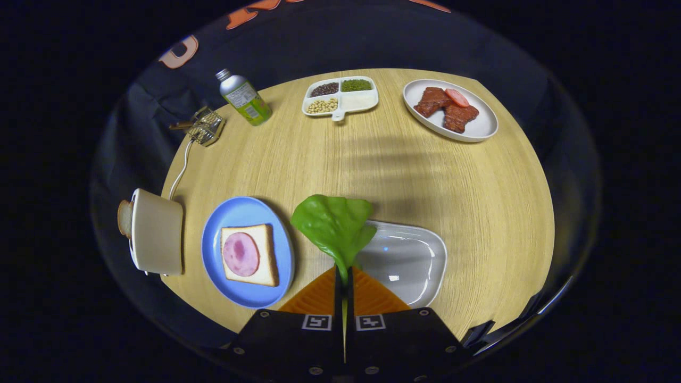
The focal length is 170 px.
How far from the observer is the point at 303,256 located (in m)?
0.233

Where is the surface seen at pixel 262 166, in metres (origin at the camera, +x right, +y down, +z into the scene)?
(-0.160, -0.071, 0.305)

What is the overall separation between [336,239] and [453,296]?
19.5cm

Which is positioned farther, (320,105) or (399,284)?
(320,105)

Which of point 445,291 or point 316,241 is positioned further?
point 445,291

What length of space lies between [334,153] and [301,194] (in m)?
0.094

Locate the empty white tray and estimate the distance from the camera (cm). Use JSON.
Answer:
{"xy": [420, 260], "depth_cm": 19.2}

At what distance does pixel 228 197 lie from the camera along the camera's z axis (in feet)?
0.982

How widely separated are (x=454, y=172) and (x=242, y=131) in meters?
0.476

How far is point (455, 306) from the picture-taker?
160 millimetres

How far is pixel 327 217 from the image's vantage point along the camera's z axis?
15.3cm

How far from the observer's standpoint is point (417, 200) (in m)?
0.226

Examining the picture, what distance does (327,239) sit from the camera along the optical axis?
0.143m

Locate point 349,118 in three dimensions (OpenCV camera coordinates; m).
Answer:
(0.008, -0.172, 0.298)

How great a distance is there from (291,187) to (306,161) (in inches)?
2.24

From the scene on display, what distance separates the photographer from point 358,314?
0.247ft

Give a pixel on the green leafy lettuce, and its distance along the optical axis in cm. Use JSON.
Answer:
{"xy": [334, 226], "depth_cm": 15.0}

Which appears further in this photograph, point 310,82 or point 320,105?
point 310,82

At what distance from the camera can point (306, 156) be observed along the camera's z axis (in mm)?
289
